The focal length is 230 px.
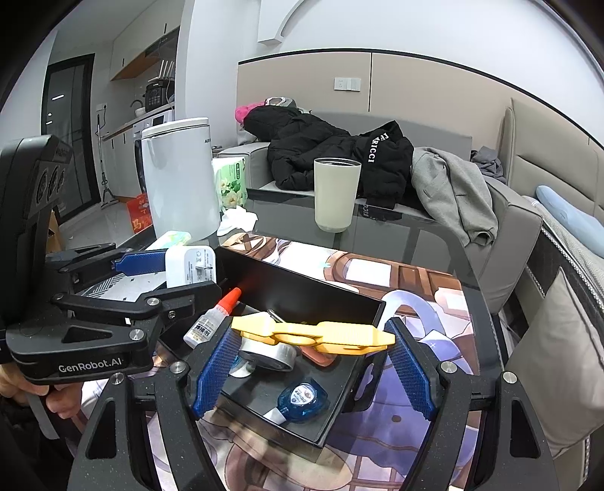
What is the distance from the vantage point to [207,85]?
3.631 ft

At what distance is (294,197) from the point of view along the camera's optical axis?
59.0 cm

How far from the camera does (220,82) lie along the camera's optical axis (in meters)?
1.195

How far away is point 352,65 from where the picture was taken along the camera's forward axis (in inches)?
41.11

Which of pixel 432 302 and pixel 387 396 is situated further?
pixel 432 302

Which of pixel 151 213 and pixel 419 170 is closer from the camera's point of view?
pixel 151 213

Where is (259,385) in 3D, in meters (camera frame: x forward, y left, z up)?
(0.176, 0.046, -0.106)

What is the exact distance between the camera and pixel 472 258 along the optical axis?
70.1 centimetres

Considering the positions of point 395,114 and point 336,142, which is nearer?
point 336,142

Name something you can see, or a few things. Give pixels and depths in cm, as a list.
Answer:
- printed cartoon mat (434, 276): 32.1 cm

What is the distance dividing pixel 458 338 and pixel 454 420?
0.725 feet

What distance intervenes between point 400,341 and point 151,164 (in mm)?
414

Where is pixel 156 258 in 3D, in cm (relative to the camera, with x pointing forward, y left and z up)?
(15.6, 12.6, 0.3)

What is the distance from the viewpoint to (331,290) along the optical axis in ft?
0.606

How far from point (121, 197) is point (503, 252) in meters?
3.266

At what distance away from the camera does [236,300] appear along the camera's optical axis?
0.238 metres

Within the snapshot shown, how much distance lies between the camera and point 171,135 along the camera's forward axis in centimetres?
27.1

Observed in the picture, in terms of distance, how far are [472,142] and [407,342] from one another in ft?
4.892
